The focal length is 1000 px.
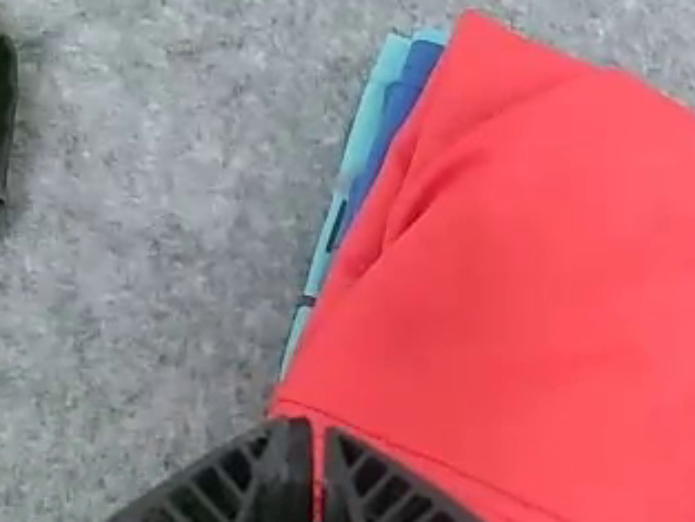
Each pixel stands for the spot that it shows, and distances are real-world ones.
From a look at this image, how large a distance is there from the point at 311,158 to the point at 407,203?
61 mm

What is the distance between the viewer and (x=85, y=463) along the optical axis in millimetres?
305

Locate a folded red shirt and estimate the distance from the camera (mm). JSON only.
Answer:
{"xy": [582, 309], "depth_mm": 297}

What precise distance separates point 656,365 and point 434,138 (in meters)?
0.096

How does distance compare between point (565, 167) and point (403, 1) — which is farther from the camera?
point (403, 1)

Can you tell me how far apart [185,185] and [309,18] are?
7.8 centimetres

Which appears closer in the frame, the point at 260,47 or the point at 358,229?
the point at 358,229

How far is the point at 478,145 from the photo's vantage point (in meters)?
0.298

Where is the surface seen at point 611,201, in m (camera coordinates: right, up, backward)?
(0.080, 0.018, -0.302)

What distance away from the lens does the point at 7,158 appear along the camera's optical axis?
1.037 ft

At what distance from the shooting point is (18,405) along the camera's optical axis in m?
0.302

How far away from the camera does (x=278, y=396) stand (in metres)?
0.280

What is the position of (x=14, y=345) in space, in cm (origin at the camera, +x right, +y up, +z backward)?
(-10.0, -2.5, -30.5)

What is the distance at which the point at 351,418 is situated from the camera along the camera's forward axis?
0.277 metres

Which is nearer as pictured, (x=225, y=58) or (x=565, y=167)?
(x=565, y=167)

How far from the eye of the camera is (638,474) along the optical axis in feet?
0.941

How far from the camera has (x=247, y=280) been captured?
13.10 inches
